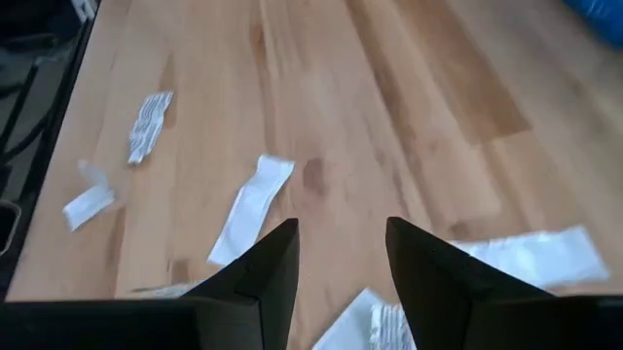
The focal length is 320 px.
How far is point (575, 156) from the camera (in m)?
0.20
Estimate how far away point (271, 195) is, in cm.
22.9
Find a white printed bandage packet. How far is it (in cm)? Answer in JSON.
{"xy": [258, 191], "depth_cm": 23.3}
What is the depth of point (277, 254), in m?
0.08
